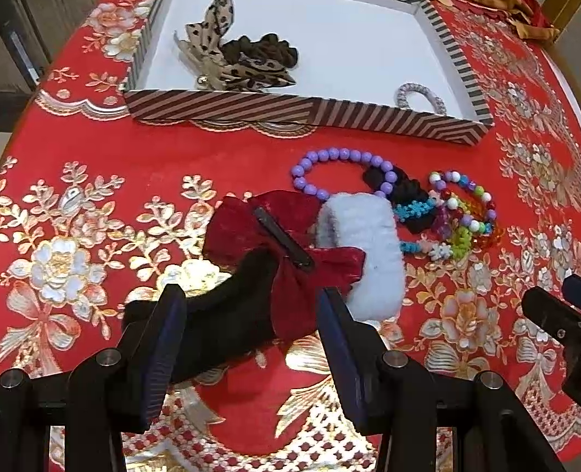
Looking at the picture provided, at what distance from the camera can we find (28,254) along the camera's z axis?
7.72 inches

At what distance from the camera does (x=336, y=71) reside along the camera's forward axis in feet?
0.980

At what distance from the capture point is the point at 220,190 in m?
0.240

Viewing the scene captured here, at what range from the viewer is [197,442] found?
0.181 m

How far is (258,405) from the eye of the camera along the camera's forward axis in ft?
0.643

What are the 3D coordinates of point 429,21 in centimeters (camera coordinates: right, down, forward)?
(18.6, -26.5, 34.2)

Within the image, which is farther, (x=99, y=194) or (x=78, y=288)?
(x=99, y=194)

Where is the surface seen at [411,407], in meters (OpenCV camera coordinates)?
(0.028, 0.039, 0.067)

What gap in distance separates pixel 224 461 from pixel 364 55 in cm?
37.9

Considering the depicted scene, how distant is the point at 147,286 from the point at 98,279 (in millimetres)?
36

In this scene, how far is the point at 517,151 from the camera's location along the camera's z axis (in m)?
0.319

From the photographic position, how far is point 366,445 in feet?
0.644

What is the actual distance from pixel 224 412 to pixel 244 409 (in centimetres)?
1.2

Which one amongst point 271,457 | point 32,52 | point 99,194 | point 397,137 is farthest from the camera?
point 32,52

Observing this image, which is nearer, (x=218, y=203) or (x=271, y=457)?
(x=271, y=457)

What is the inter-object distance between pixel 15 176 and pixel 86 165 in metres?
0.066

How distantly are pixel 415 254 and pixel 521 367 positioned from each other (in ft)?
0.504

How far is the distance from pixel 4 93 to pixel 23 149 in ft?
4.439

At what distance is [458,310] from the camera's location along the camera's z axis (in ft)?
0.791

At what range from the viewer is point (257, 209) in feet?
0.682

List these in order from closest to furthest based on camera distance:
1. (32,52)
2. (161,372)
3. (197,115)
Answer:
(161,372)
(197,115)
(32,52)

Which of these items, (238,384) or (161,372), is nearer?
(161,372)

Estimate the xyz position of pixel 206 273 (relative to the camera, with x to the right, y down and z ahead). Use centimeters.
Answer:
(-5.5, 2.5, 21.9)
